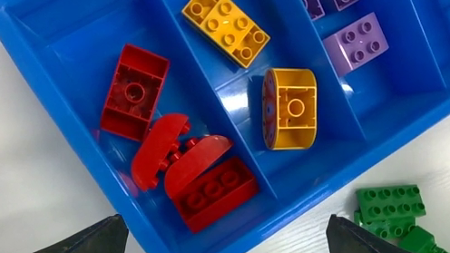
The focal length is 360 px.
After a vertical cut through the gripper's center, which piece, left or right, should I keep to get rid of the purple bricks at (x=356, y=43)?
left
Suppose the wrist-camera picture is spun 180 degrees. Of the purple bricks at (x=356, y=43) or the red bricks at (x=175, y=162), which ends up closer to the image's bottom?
the purple bricks
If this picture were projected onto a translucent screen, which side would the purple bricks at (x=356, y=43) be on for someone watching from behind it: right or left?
left
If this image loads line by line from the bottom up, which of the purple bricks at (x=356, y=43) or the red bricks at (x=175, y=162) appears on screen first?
the red bricks
